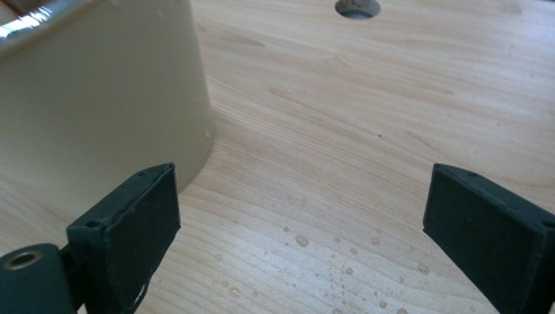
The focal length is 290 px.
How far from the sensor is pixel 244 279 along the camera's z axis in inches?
6.47

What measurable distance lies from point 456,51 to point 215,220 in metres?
0.264

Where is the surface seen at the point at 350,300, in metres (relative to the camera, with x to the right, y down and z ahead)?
(0.040, 0.079, 0.156)

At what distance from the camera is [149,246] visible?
0.076 m

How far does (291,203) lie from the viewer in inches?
7.43

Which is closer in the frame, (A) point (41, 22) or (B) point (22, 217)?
(A) point (41, 22)

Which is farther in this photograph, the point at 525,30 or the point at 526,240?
the point at 525,30

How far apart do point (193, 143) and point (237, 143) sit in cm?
3.9

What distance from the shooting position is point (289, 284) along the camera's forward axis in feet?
0.530

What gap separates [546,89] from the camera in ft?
0.767

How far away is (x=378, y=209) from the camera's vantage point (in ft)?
0.600

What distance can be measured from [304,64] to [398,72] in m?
0.085

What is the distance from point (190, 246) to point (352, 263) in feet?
0.324

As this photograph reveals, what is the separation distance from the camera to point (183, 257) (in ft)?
0.567

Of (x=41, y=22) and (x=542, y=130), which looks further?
(x=542, y=130)

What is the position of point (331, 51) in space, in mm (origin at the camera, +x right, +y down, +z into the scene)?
(53, -101, 274)

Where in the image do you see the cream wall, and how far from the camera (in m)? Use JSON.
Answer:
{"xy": [98, 104], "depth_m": 0.116}

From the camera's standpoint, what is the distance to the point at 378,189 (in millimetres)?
191
